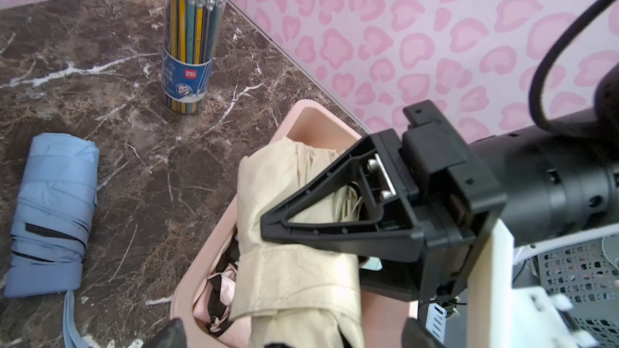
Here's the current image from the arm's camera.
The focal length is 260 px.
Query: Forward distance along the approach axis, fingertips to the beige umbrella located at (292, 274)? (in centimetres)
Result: I'd say 2.8 cm.
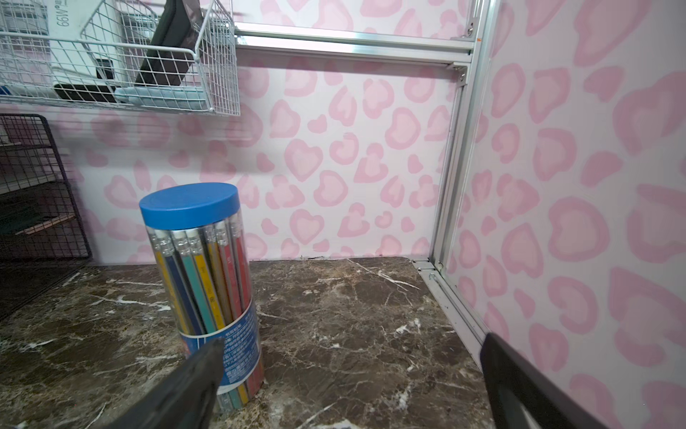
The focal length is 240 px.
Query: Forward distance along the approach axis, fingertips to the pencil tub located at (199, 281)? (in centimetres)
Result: I'd say 8.0 cm.
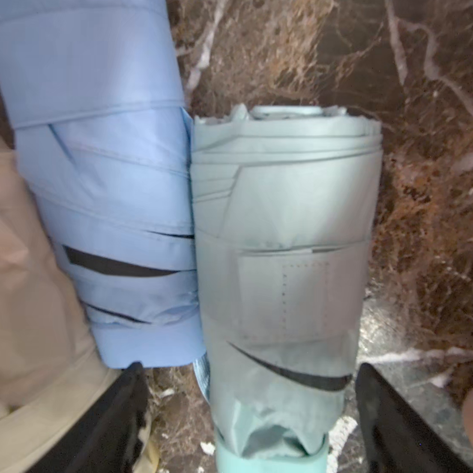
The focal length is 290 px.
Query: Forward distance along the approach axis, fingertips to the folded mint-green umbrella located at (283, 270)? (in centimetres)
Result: I'd say 1.4 cm.
